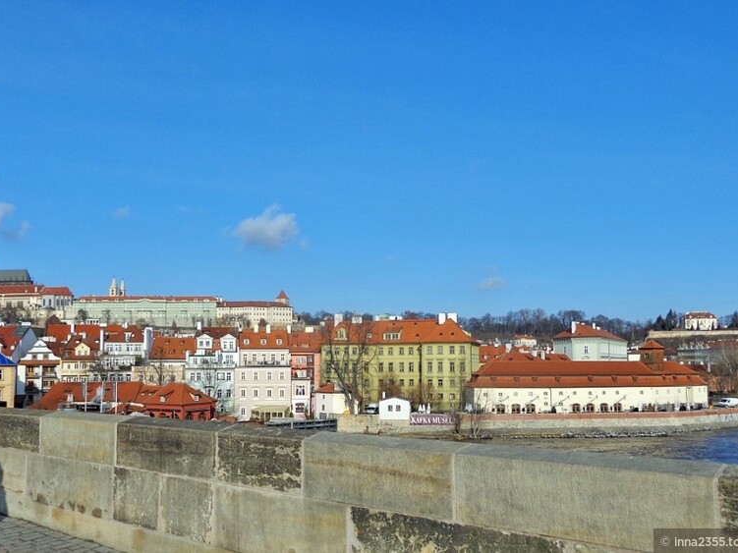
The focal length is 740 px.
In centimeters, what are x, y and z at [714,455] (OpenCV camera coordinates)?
(2374, 1229, 5057)

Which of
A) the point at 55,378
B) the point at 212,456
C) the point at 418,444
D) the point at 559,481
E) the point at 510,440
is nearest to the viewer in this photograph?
the point at 559,481

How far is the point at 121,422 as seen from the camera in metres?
5.40

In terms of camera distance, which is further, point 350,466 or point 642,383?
point 642,383

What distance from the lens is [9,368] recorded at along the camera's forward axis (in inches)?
1603

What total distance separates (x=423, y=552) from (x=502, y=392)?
232ft

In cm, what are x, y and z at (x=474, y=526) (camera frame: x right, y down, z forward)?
(49, 116, 341)

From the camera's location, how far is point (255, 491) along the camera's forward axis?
14.4 feet

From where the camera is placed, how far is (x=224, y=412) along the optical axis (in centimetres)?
6996

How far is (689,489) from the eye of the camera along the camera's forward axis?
9.11 feet

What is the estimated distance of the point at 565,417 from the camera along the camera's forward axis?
68.6m

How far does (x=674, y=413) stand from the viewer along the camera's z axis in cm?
7106

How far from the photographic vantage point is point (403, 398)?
75.7 meters

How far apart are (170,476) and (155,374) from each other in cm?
7781

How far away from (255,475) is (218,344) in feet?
249

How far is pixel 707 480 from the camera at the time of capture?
9.00ft

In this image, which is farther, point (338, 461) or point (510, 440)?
point (510, 440)

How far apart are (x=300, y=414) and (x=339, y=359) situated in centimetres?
1025

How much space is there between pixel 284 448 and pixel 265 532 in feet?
1.63

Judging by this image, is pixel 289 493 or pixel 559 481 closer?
pixel 559 481

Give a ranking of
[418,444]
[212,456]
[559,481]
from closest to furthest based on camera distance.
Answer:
[559,481] < [418,444] < [212,456]

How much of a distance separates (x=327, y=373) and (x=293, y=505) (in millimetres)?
73969

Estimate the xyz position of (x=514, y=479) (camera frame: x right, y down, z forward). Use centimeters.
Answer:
(65, 91, 330)
